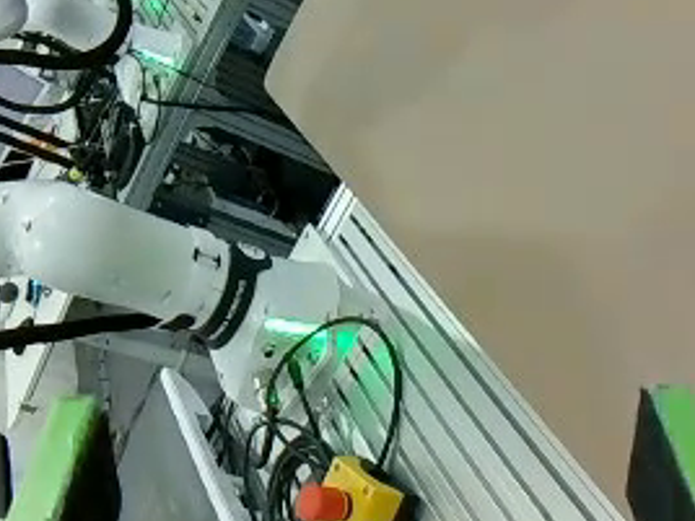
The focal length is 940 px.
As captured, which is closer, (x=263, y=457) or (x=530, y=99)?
(x=530, y=99)

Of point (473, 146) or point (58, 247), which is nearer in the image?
point (473, 146)

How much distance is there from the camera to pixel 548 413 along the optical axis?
588 mm

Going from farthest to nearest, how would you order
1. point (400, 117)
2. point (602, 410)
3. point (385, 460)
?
point (385, 460), point (400, 117), point (602, 410)

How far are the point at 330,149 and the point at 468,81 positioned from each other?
0.702 feet

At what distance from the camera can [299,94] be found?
1070 mm

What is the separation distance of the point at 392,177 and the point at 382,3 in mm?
231

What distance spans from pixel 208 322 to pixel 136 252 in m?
0.13

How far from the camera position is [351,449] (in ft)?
3.30

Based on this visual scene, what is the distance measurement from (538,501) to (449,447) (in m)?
0.14

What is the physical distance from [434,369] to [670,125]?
42.6cm

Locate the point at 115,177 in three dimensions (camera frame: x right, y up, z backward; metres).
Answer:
(-0.551, 0.192, -2.181)

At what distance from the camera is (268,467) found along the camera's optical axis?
1.09 meters

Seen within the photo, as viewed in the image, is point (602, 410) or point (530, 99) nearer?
point (602, 410)

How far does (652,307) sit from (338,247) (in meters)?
0.66

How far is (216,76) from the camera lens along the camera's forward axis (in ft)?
7.13

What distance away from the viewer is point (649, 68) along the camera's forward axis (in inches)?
23.75

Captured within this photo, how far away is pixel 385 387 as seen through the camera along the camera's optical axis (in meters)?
0.99

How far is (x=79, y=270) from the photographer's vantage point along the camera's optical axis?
937mm

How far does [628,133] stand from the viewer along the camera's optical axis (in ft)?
1.97

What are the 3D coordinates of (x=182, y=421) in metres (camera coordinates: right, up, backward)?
(-0.219, -0.218, -1.240)

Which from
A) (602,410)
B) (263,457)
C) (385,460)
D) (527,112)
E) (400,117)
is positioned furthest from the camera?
(263,457)

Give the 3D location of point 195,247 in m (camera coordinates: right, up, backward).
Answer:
(-0.169, 0.013, -1.038)
